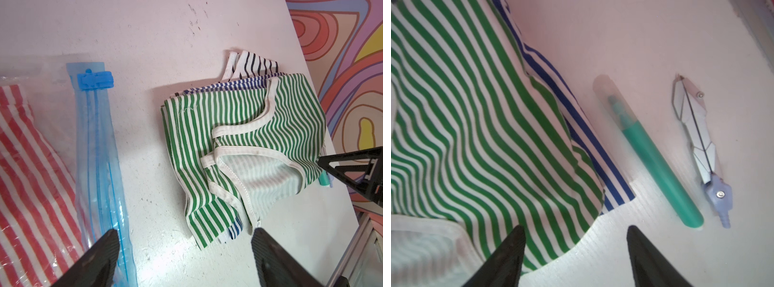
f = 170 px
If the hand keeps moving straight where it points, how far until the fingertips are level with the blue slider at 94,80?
Approx. 10.4 centimeters.

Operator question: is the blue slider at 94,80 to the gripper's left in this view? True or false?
true

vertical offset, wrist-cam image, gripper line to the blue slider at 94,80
Just 6.8 centimeters up.

